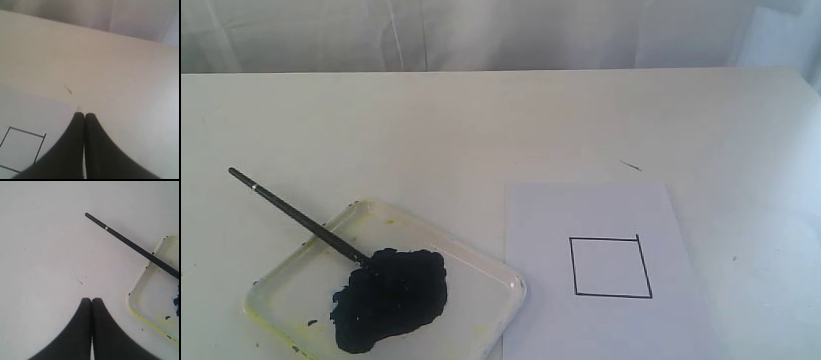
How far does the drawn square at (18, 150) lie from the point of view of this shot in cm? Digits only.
40.9

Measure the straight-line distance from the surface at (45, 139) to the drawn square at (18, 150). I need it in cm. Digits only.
6.0

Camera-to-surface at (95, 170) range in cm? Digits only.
7.0

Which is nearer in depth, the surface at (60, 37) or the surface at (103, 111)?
surface at (103, 111)

